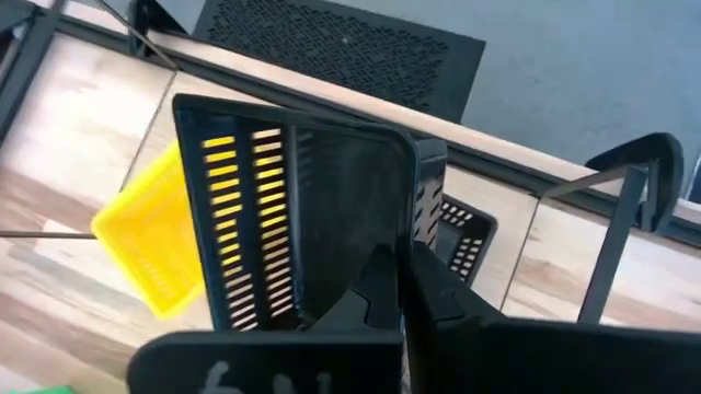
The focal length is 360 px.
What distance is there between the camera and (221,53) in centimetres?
42.2

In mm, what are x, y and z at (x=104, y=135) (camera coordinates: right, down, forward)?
(-316, -79, 440)

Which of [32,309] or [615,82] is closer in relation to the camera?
[32,309]

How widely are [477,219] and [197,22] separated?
0.743m

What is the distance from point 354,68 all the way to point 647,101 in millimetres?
711

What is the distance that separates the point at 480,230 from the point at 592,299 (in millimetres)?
99

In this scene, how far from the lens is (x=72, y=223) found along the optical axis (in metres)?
0.434

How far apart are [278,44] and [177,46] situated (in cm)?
32.8

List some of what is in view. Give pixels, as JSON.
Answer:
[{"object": "black basket", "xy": [297, 208]}]

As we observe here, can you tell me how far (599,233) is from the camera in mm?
357

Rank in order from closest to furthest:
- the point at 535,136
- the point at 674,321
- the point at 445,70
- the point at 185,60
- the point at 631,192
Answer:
the point at 631,192, the point at 674,321, the point at 185,60, the point at 445,70, the point at 535,136

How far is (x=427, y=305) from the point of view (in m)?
0.068

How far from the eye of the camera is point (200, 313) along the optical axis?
15.85 inches

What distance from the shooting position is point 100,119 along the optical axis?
444 millimetres

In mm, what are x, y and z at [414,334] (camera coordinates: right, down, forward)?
(13, 30, 78)

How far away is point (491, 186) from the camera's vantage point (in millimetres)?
373

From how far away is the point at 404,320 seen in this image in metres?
0.084
